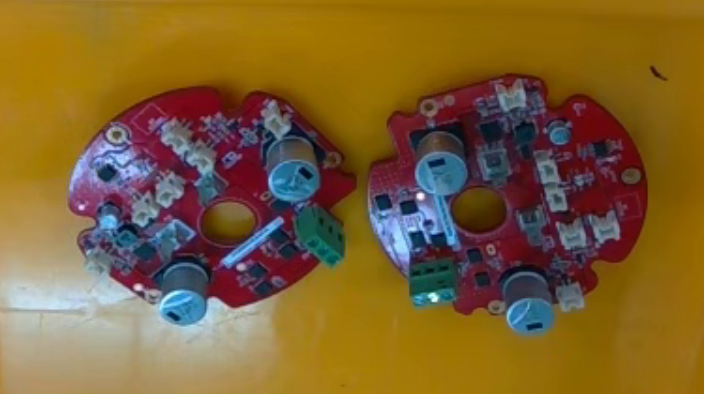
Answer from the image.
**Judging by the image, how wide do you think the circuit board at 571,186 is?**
approx. 0.092 meters

